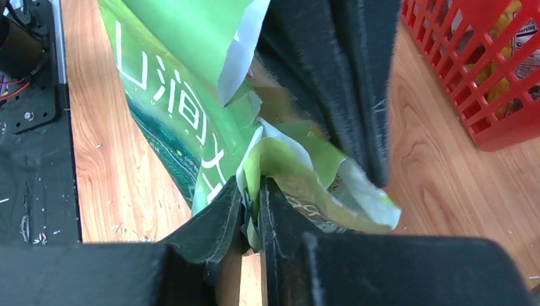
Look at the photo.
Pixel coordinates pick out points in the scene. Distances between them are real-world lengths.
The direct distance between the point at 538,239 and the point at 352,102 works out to 28.1 cm.
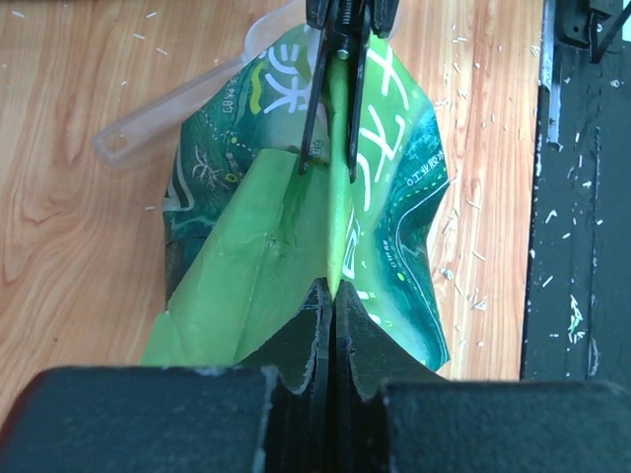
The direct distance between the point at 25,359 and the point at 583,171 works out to 45.7 cm.
